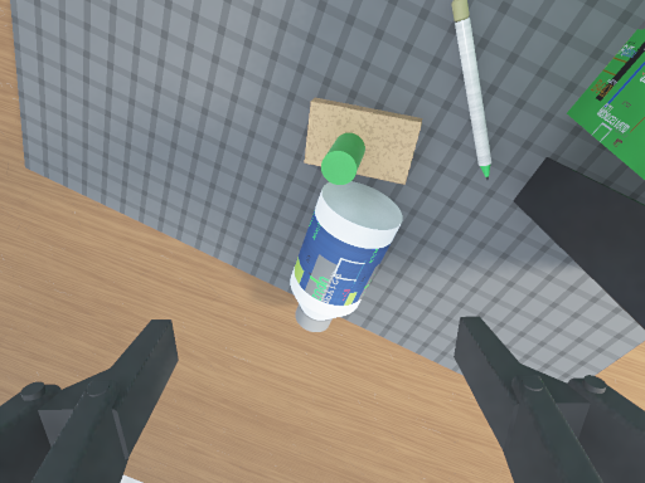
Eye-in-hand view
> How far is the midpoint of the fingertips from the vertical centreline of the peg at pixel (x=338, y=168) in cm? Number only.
2.0
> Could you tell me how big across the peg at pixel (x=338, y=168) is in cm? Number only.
2.1
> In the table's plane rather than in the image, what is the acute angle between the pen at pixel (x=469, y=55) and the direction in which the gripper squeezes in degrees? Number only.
70
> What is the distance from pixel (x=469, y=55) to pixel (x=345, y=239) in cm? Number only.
12.5
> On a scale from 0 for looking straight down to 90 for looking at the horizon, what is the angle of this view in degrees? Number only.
35
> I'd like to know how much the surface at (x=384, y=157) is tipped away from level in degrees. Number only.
0
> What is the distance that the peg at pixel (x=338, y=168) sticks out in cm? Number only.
3.6
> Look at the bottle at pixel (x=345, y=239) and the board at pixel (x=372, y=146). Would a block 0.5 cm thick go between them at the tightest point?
Yes.
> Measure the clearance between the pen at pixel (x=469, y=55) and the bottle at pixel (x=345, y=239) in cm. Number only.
5.7
